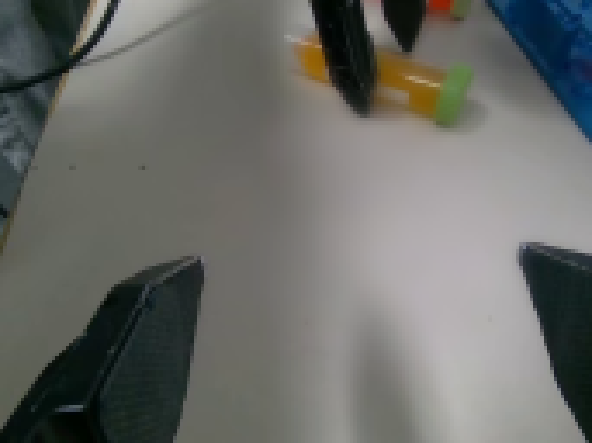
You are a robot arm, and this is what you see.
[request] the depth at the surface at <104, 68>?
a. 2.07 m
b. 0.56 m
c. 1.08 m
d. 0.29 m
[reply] d.
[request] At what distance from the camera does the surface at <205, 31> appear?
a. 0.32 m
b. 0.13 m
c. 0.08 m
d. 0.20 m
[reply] a.
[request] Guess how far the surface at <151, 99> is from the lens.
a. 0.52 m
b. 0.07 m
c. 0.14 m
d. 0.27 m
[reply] d.
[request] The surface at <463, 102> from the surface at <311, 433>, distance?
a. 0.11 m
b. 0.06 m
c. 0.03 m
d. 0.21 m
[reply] d.
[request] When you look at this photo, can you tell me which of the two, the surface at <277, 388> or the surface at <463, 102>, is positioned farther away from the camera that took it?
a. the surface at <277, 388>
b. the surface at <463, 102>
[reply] b.
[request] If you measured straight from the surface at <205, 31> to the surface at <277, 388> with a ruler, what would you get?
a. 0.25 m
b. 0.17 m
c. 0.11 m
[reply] a.
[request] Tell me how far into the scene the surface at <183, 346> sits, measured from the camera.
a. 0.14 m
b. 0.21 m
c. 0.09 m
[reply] c.
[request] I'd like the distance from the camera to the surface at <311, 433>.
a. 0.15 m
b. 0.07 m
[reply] a.
